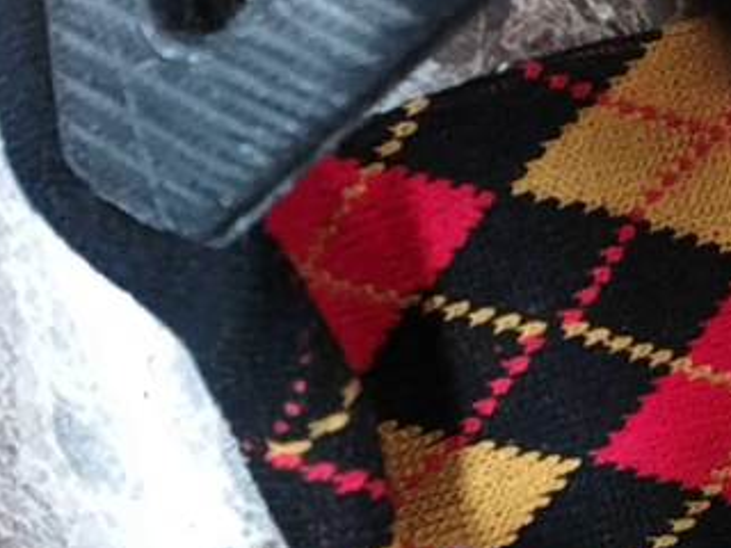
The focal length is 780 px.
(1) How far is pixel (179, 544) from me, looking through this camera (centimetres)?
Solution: The camera is 11 centimetres from pixel (179, 544).
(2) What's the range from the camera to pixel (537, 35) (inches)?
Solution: It's about 4 inches away.
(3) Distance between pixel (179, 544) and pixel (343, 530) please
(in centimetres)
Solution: About 3 centimetres apart.
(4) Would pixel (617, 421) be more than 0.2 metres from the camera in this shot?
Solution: no
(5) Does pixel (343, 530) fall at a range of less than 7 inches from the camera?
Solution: yes
